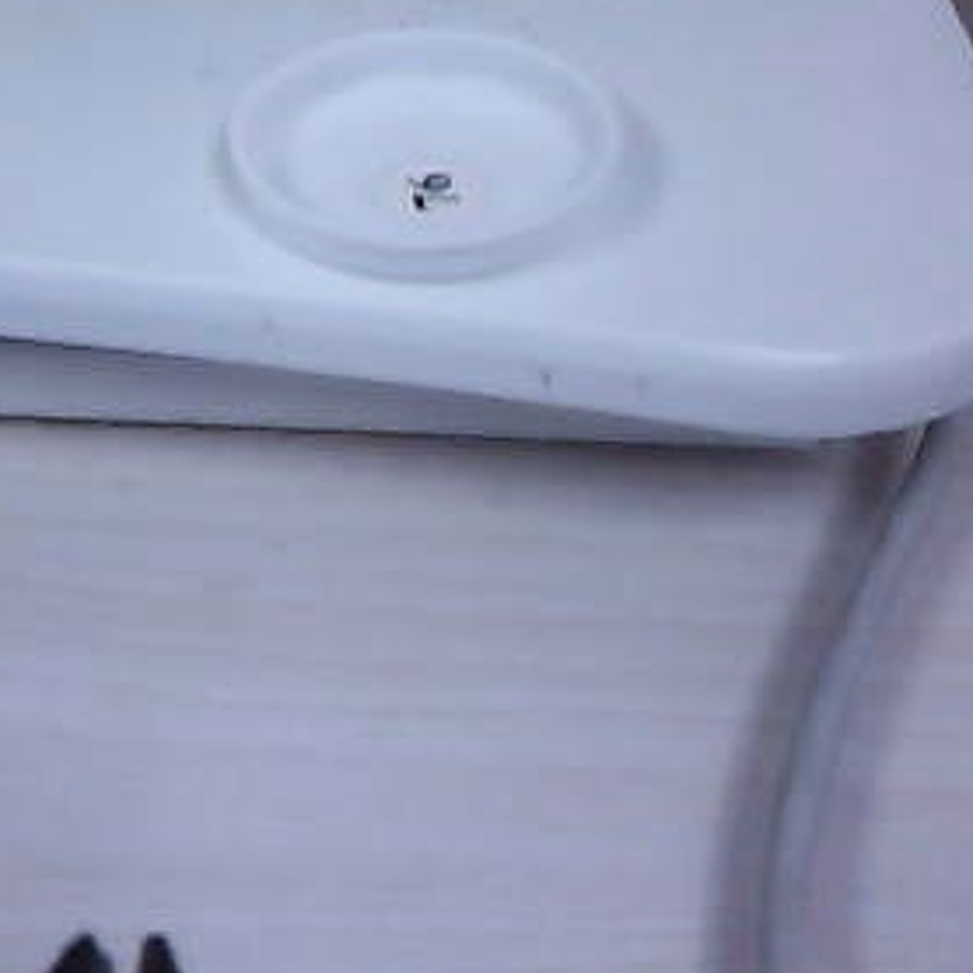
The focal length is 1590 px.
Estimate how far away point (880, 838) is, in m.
0.247
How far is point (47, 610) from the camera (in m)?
0.280
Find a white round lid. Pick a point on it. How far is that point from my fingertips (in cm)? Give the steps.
Where the fingertips would meet: pixel (130, 961), depth: about 9.6 cm
White round lid: pixel (428, 152), depth: about 28.6 cm
Forward = object depth - fingertip depth = 28.6 - 9.6 = 19.0 cm
Right of the fingertips: about 3.6 cm
Down from the fingertips: about -7.1 cm
Distance = sqrt(forward^2 + right^2 + down^2) = sqrt(19.0^2 + 3.6^2 + (-7.1)^2) = 20.6 cm
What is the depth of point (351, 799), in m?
0.251
